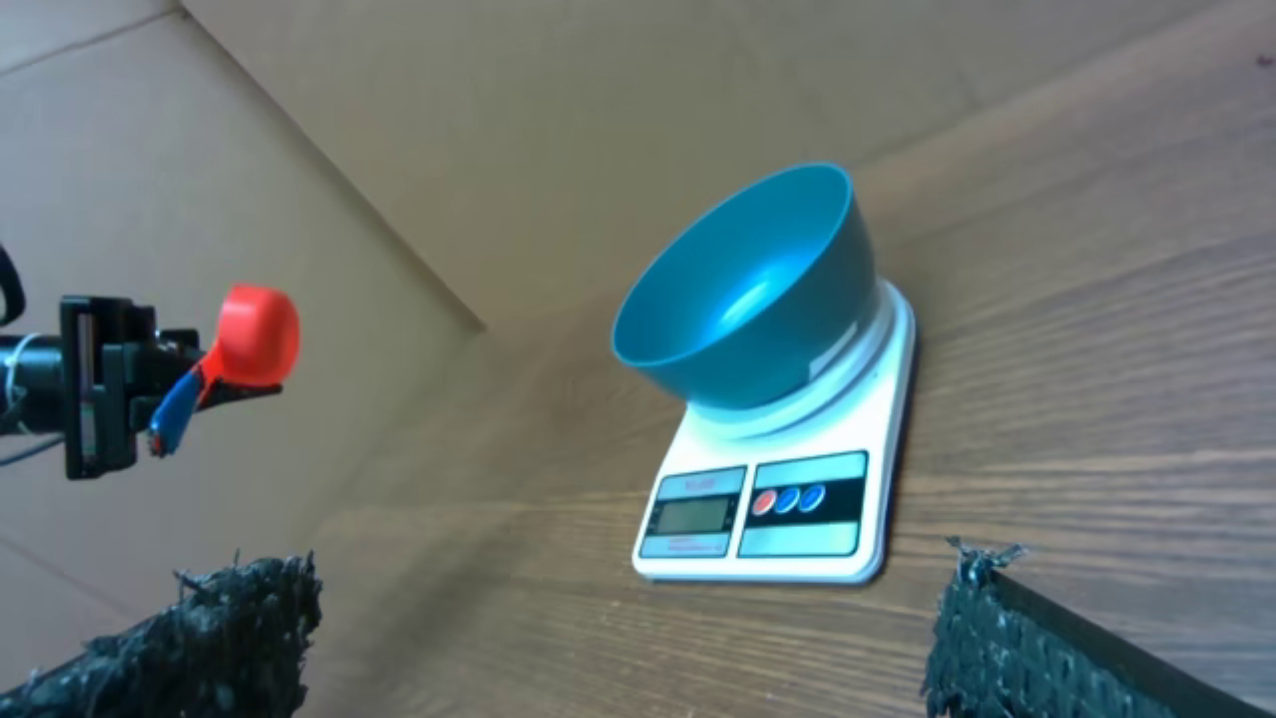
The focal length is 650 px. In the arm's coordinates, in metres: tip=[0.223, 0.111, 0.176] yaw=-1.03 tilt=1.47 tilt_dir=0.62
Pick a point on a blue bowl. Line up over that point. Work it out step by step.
Blue bowl: at (742, 258)
Going straight down, the gripper lands: below the image
Error right in the image ≈ -0.003 m
Error up in the image ≈ 0.355 m
Image right, in the arm's axes = (cos(yaw), sin(yaw)) = (cos(-1.03), sin(-1.03)) = (0.515, -0.857)
Image up, in the arm's axes = (-sin(yaw), cos(yaw)) = (0.857, 0.515)
Move = error right * image right + error up * image up = -0.003 * (0.515, -0.857) + 0.355 * (0.857, 0.515) = (0.303, 0.185) m
New position = tip + move = (0.223, 0.111) + (0.303, 0.185) = (0.526, 0.296) m
Distance to move = sqrt(0.303^2 + 0.185^2) = 0.355 m
Lined up before moving (within 0.02 m)? 0.355 >= 0.02, so no
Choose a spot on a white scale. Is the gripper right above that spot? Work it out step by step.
White scale: at (768, 501)
Going straight down, the gripper lands: below the image
Error right in the image ≈ -0.045 m
Error up in the image ≈ 0.186 m
Image right, in the arm's axes = (cos(yaw), sin(yaw)) = (cos(-1.03), sin(-1.03)) = (0.515, -0.857)
Image up, in the arm's axes = (-sin(yaw), cos(yaw)) = (0.857, 0.515)
Move = error right * image right + error up * image up = -0.045 * (0.515, -0.857) + 0.186 * (0.857, 0.515) = (0.136, 0.134) m
New position = tip + move = (0.223, 0.111) + (0.136, 0.134) = (0.359, 0.245) m
Distance to move = sqrt(0.136^2 + 0.134^2) = 0.191 m
Lined up (within 0.02 m)? 0.191 >= 0.02, so no
